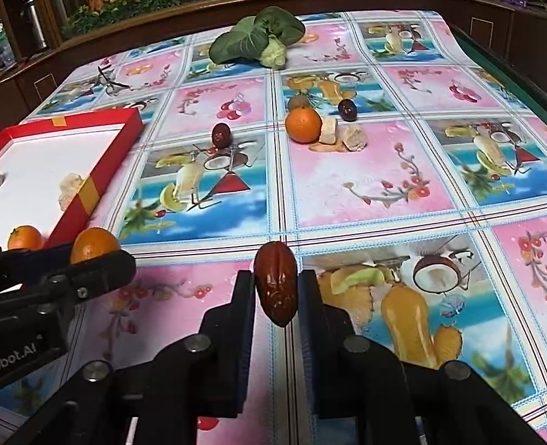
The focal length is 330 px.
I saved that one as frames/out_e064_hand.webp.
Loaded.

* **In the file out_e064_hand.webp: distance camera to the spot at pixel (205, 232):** 23.0 cm
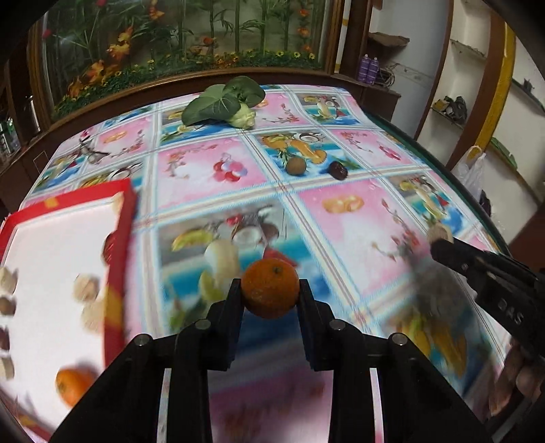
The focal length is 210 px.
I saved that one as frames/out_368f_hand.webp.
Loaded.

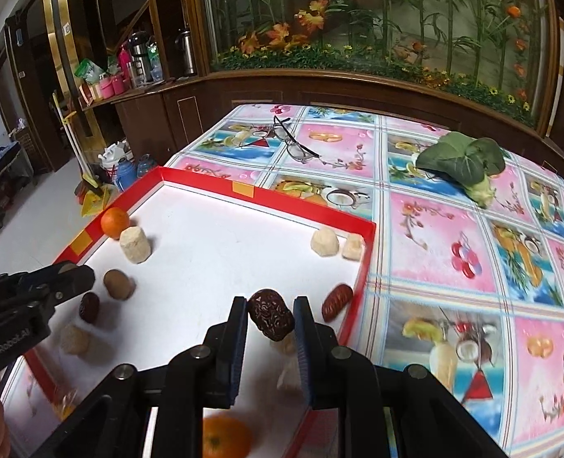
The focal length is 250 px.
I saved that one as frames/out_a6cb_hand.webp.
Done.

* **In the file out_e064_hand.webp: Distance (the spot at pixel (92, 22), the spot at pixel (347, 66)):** 122.2 cm
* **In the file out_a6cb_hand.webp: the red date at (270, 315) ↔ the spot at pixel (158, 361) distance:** 9.5 cm
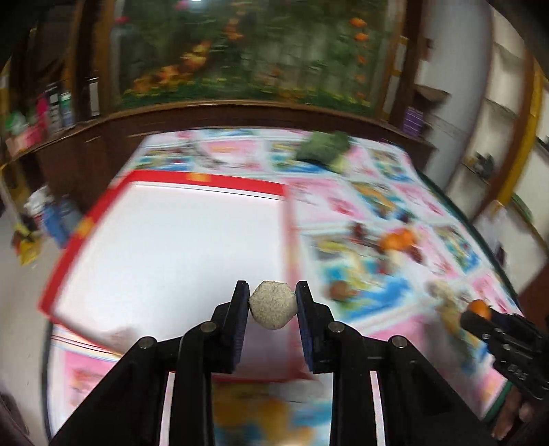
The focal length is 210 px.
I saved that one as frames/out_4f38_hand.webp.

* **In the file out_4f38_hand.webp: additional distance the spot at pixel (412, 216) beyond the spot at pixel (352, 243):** 7.3 cm
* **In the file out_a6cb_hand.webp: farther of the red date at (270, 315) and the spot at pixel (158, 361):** the spot at pixel (158, 361)
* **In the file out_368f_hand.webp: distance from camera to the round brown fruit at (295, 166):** 21.6 cm
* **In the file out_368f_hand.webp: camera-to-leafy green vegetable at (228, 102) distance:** 26.7 cm
